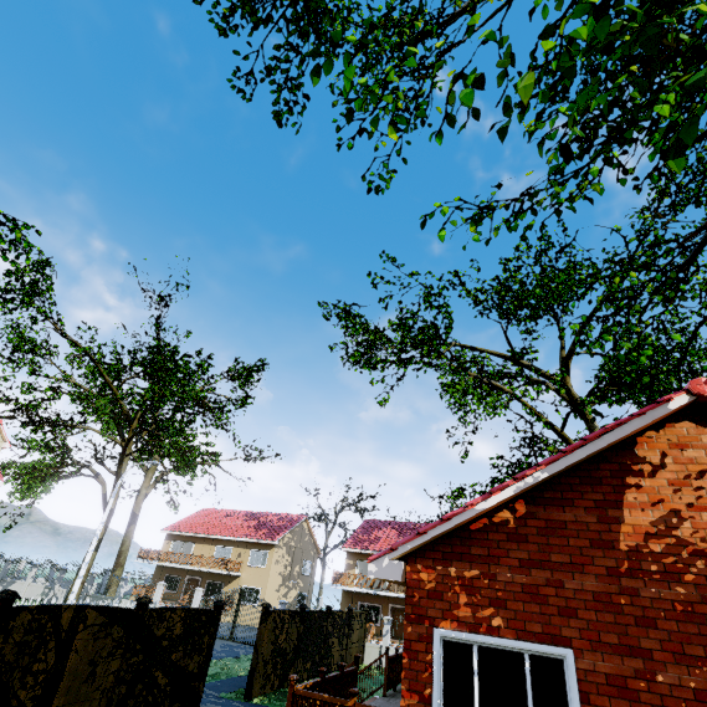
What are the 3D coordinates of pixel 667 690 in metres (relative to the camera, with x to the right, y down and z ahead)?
(4.19, 4.50, 5.19)

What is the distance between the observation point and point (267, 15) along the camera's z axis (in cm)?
665

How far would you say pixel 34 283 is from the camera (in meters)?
24.4

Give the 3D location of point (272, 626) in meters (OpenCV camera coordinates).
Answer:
(-2.81, 9.59, 13.74)

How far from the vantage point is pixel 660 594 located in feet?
18.7

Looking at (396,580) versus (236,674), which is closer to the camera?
(396,580)

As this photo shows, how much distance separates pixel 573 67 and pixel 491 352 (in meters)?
32.6

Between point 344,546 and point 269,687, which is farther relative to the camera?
point 344,546

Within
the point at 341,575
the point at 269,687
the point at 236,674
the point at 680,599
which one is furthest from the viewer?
the point at 341,575

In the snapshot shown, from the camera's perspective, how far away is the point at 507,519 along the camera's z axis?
6864mm

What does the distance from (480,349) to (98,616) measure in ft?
103

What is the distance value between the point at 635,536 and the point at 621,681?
1972mm

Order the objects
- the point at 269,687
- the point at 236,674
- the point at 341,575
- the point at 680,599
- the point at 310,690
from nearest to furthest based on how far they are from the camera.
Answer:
the point at 680,599
the point at 310,690
the point at 269,687
the point at 236,674
the point at 341,575

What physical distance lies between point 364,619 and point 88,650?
18.0 meters

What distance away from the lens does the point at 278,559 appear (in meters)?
37.2

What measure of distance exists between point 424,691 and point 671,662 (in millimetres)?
3460

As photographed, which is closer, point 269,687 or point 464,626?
point 464,626

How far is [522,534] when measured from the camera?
6672 millimetres

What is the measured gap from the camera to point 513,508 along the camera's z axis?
693cm

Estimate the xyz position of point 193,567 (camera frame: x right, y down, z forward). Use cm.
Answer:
(-1425, 1910, 3512)

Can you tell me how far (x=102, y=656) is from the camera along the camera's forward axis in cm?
807

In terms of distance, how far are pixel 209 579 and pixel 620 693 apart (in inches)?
1569

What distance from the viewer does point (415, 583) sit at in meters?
6.81
